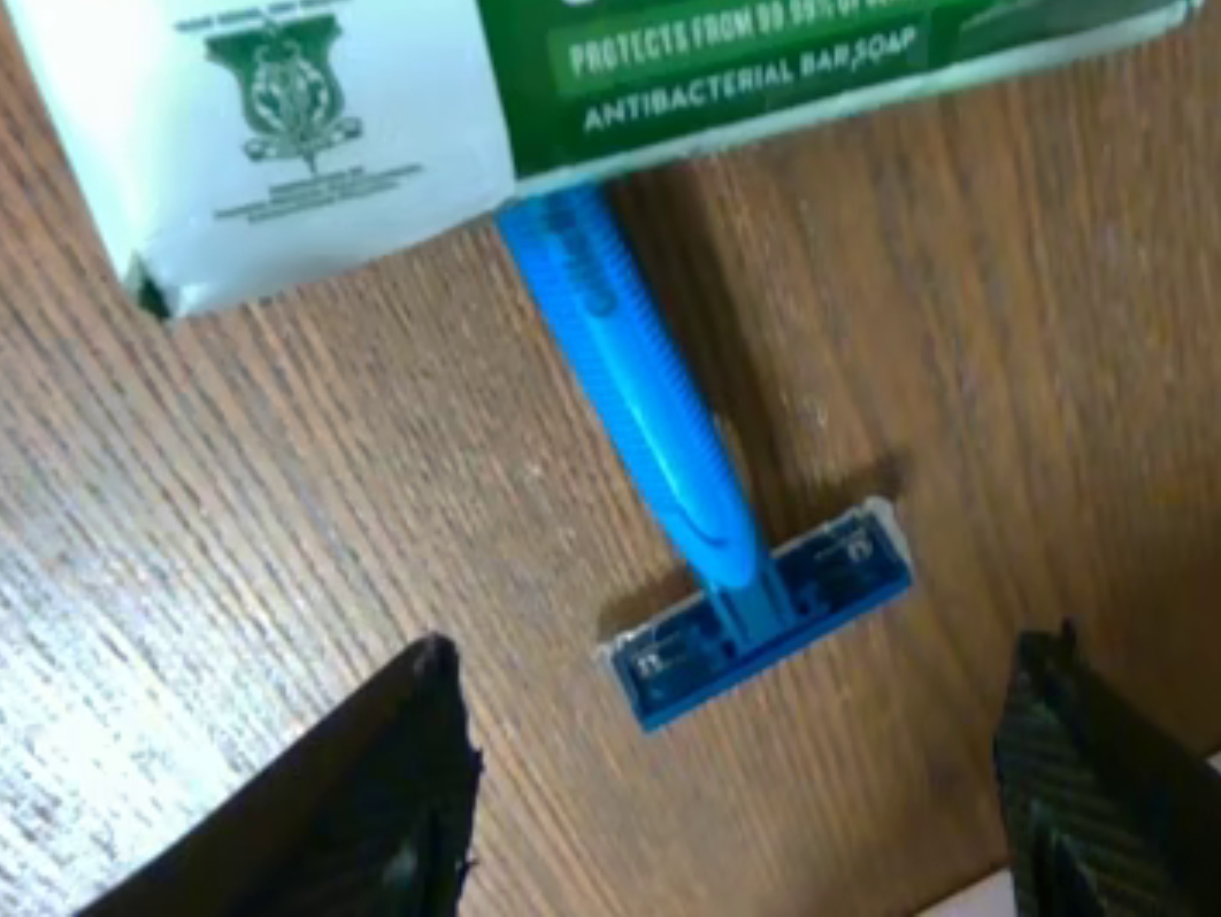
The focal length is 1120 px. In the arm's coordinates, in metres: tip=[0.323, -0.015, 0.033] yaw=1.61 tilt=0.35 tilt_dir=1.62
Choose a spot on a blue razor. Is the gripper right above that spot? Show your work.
Blue razor: pixel (784, 594)
Where the gripper would land: (636, 489)
Error right in the image ≈ 0.018 m
Error up in the image ≈ -0.022 m
Image right, in the arm's axes = (cos(yaw), sin(yaw)) = (cos(1.61), sin(1.61)) = (-0.039, 0.999)
Image up, in the arm's axes = (-sin(yaw), cos(yaw)) = (-0.999, -0.039)
Move = error right × image right + error up × image up = 0.018 × (-0.039, 0.999) + (-0.022) × (-0.999, -0.039) = (0.021, 0.019) m
New position = tip + move = (0.323, -0.015) + (0.021, 0.019) = (0.344, 0.004) m
Distance to move = √(0.021² + 0.019²) = 0.028 m
Lined up (within 0.02 m)? 0.028 ≥ 0.02, so no
